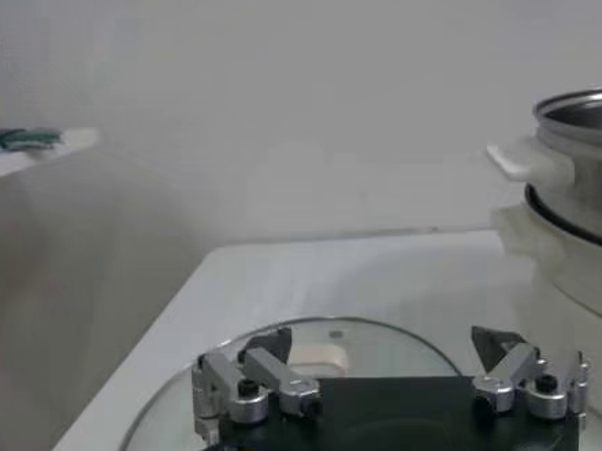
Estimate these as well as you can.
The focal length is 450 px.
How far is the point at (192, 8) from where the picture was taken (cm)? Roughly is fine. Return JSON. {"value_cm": 62}
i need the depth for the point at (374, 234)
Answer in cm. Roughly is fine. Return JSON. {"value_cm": 69}
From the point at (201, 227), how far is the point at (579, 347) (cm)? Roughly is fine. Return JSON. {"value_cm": 57}
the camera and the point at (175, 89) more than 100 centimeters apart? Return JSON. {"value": false}
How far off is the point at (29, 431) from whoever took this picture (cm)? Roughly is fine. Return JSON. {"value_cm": 97}
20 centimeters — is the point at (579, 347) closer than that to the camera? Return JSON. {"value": false}
